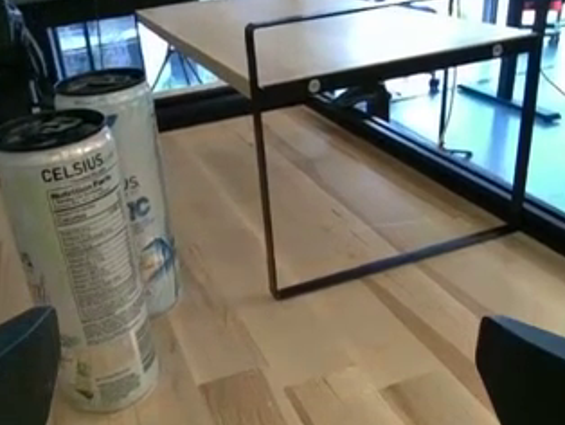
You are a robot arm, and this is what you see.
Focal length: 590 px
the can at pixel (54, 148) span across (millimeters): 52
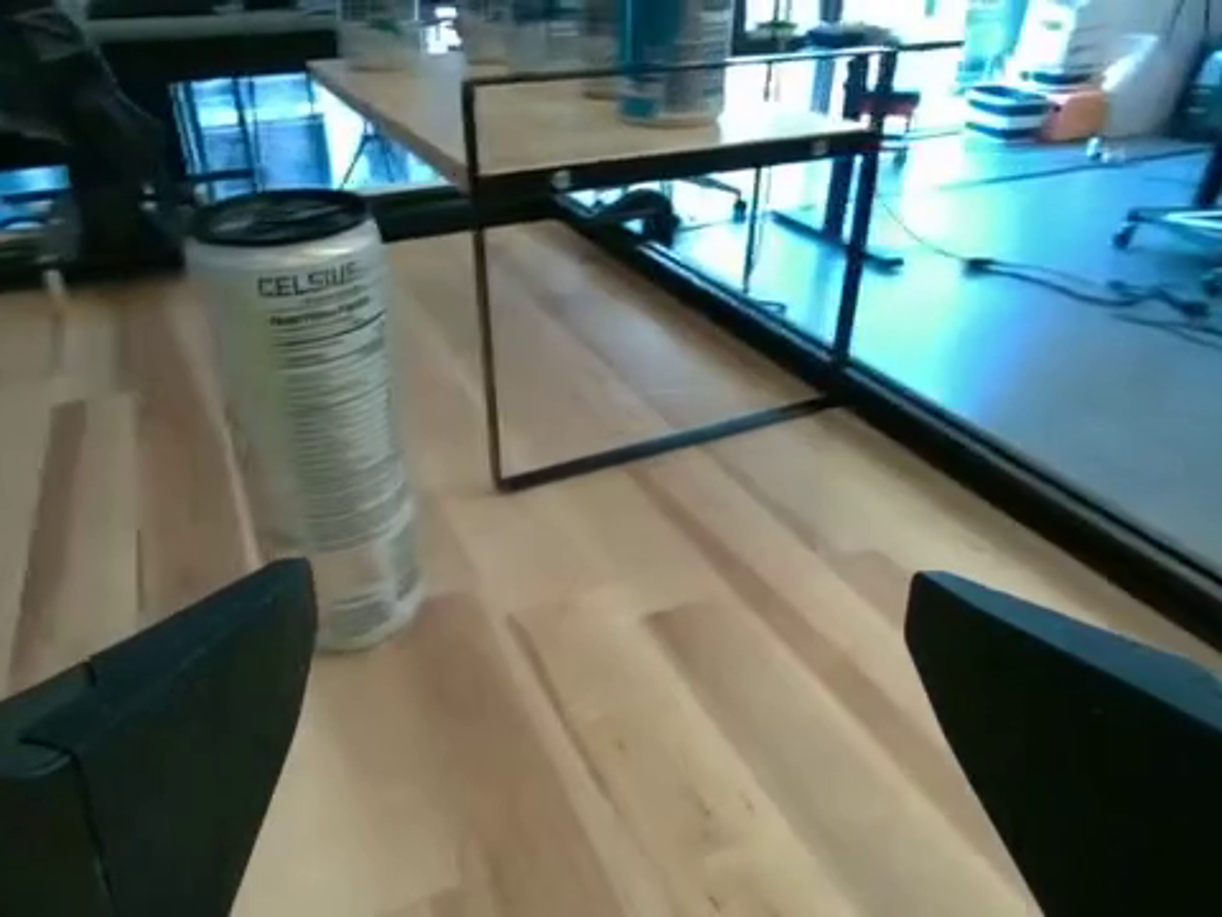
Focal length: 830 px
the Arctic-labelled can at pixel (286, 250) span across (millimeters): 51
